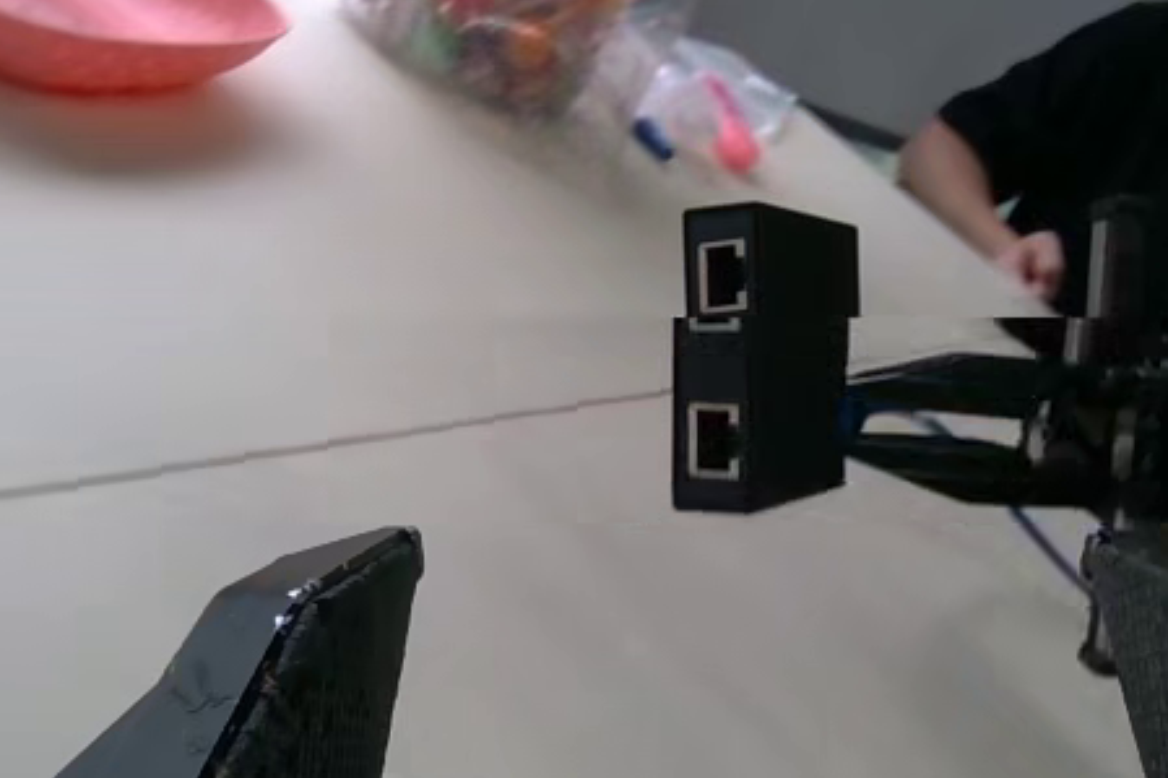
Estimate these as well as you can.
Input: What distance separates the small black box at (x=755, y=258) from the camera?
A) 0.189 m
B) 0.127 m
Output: A
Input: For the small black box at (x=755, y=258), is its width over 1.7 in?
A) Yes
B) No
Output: B
